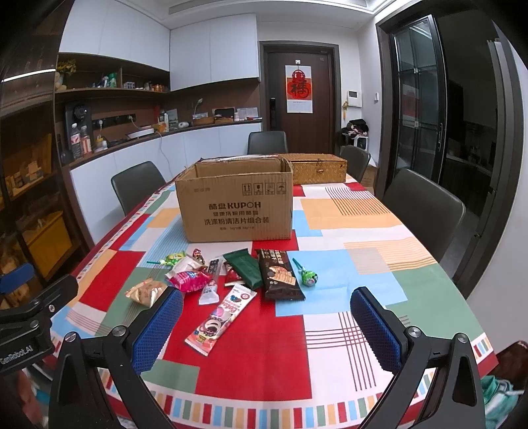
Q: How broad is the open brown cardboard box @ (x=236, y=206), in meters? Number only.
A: 0.228
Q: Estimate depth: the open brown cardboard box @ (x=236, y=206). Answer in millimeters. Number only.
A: 387
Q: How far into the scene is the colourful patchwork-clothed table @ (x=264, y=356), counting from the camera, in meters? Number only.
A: 0.214
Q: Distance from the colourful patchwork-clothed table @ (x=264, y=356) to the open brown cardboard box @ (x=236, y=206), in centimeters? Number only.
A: 26.9
